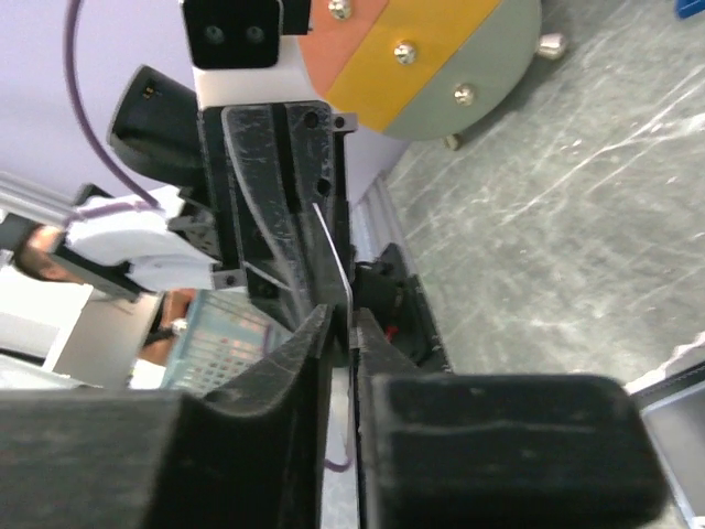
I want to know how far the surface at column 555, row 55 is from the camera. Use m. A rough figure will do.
0.42 meters
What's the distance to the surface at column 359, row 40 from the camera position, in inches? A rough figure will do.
17 inches
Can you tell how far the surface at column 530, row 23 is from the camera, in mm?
390 millimeters
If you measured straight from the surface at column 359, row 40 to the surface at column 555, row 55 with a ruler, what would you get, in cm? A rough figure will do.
19 centimeters
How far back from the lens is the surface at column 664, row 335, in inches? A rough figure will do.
10 inches
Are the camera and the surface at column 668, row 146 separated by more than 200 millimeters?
yes
